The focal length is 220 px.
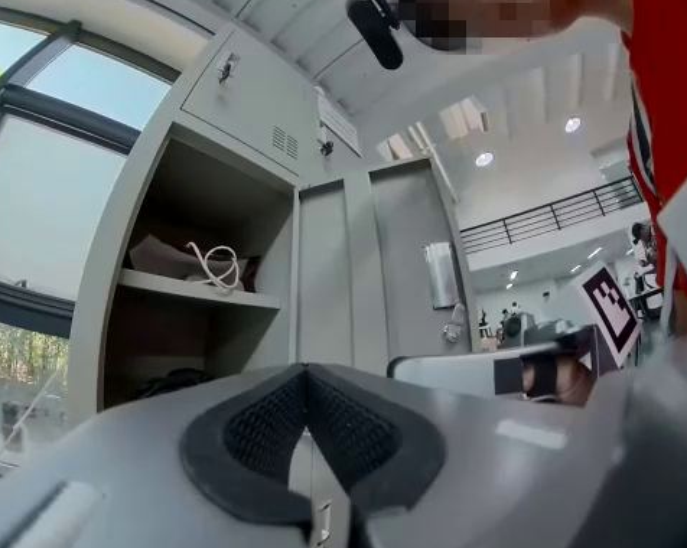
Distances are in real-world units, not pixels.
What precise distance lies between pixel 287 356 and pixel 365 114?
6.797 ft

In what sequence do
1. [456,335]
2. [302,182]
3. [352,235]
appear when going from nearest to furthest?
[456,335] → [352,235] → [302,182]

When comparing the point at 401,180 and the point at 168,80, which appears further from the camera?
the point at 168,80

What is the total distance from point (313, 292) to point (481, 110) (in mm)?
6404

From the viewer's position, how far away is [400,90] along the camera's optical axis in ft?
4.866

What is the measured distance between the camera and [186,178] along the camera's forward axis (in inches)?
12.41

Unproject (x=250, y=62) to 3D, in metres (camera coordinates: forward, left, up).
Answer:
(0.347, 0.198, 0.495)

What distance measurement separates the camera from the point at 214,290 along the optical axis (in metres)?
0.283

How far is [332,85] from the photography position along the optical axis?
4.716ft

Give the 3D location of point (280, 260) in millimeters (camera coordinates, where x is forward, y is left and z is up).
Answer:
(398, 118, 26)

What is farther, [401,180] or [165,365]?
[165,365]

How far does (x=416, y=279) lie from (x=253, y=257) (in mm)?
327

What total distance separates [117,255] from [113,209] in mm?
52

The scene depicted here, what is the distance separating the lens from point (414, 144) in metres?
4.919

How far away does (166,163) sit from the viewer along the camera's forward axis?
0.883 feet

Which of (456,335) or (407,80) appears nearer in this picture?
(456,335)

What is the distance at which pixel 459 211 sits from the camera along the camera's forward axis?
676.1 cm

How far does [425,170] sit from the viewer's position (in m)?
0.335

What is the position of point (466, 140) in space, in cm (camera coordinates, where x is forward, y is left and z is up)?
(525.9, -359.4, 365.3)

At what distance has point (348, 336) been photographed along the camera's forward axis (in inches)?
11.91

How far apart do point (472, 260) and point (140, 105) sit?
25.226 ft

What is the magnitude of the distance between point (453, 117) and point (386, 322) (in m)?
6.569

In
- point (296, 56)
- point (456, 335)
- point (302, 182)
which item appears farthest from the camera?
point (296, 56)
